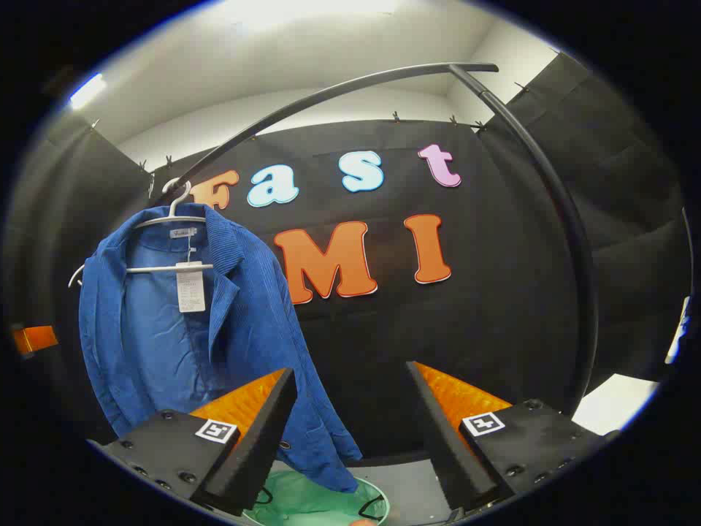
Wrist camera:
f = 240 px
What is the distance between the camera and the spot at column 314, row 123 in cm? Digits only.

126.9

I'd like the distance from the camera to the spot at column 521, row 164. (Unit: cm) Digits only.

94.1

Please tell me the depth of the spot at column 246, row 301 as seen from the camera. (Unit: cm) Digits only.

35.3

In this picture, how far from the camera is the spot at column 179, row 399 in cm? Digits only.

27.0

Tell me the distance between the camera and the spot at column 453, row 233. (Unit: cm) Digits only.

95.7

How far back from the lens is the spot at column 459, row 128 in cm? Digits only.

118.9

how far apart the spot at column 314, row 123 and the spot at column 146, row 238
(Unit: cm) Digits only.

138.2

